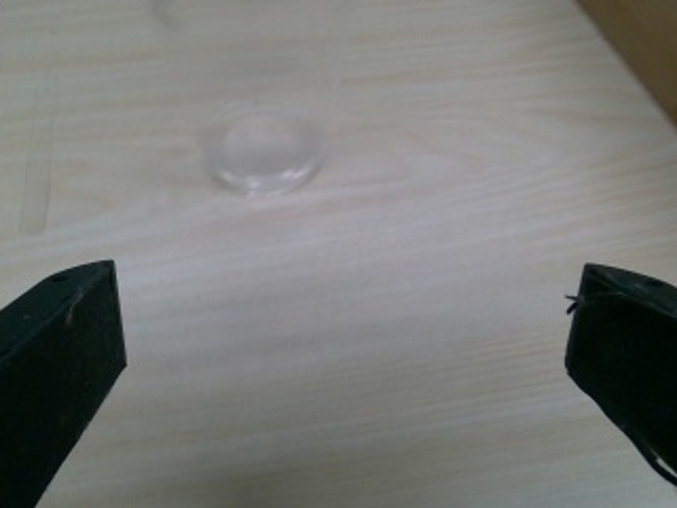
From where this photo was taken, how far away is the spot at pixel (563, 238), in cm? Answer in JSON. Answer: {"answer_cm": 17.3}
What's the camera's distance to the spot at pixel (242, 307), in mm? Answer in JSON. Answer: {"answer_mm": 149}
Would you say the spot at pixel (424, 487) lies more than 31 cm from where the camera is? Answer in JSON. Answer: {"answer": false}
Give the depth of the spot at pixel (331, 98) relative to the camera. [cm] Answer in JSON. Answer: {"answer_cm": 20.1}
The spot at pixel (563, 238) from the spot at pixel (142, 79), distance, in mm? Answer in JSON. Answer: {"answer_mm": 186}
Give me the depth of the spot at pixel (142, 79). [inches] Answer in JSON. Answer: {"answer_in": 7.8}
